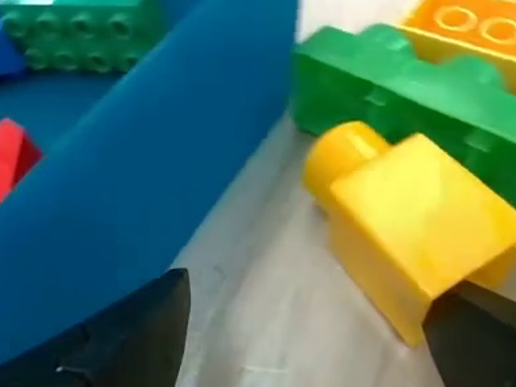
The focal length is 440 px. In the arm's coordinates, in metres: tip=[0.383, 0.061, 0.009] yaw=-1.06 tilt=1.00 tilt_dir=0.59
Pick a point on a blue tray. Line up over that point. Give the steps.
Blue tray: pixel (160, 169)
Going straight down, the gripper lands at: (313, 315)
Gap right in the picture ≈ -0.034 m
Gap up in the picture ≈ 0.023 m
Picture right, in the arm's axes = (cos(yaw), sin(yaw)) = (cos(-1.06), sin(-1.06)) = (0.489, -0.872)
Picture up, in the arm's axes = (-sin(yaw), cos(yaw)) = (0.872, 0.489)
Move = gap right × picture right + gap up × picture up = -0.034 × (0.489, -0.872) + 0.023 × (0.872, 0.489) = (0.003, 0.041) m
New position = tip + move = (0.383, 0.061) + (0.003, 0.041) = (0.386, 0.102) m
Length of the move = √(0.003² + 0.041²) = 0.041 m
Already lined up (within 0.02 m)? 0.041 ≥ 0.02, so no
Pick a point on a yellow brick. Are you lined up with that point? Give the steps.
Yellow brick: pixel (422, 227)
Going straight down, the gripper lands at: (313, 315)
Gap right in the picture ≈ 0.027 m
Gap up in the picture ≈ 0.005 m
Picture right, in the arm's axes = (cos(yaw), sin(yaw)) = (cos(-1.06), sin(-1.06)) = (0.489, -0.872)
Picture up, in the arm's axes = (-sin(yaw), cos(yaw)) = (0.872, 0.489)
Move = gap right × picture right + gap up × picture up = 0.027 × (0.489, -0.872) + 0.005 × (0.872, 0.489) = (0.018, -0.021) m
New position = tip + move = (0.383, 0.061) + (0.018, -0.021) = (0.401, 0.040) m
Length of the move = √(0.018² + (-0.021)²) = 0.028 m
Lined up (within 0.02 m)? 0.028 ≥ 0.02, so no
